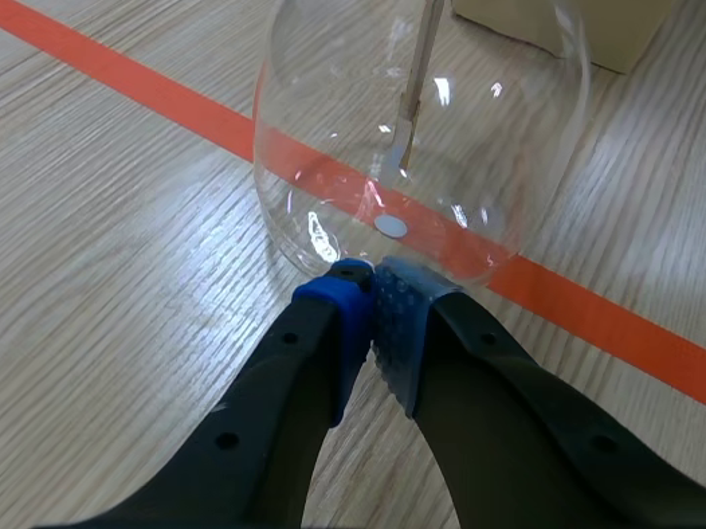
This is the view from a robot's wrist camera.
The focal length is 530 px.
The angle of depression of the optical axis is 56 deg.
